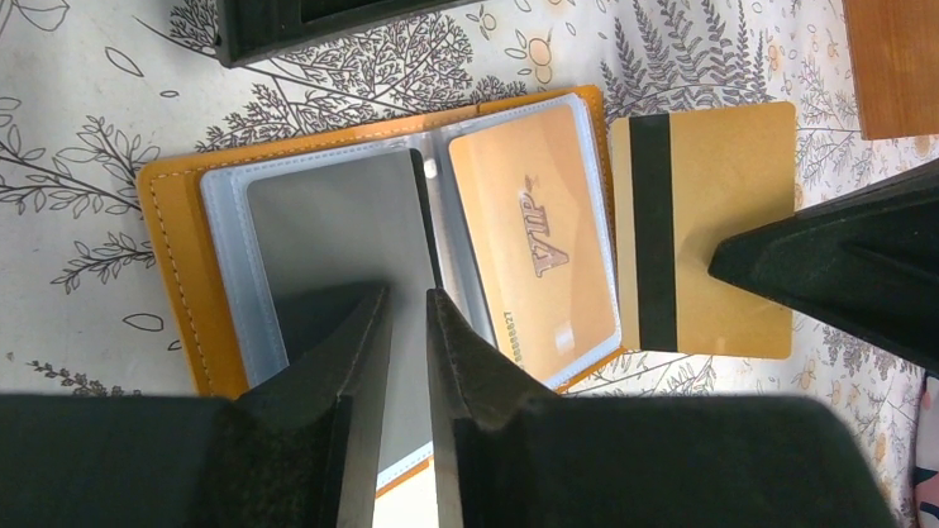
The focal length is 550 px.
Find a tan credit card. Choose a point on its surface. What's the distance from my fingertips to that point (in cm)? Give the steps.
Where the fingertips would meet: at (408, 298), depth: about 14.9 cm
Tan credit card: at (519, 167), depth: about 17.3 cm
Ahead = object depth - fingertip depth = 17.3 - 14.9 = 2.4 cm
Right of the fingertips: about 3.5 cm
Down from the fingertips: about -3.8 cm
Distance = sqrt(ahead^2 + right^2 + down^2) = sqrt(2.4^2 + 3.5^2 + (-3.8)^2) = 5.7 cm
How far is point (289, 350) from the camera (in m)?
0.134
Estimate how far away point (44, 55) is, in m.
0.114
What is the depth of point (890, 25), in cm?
33.2
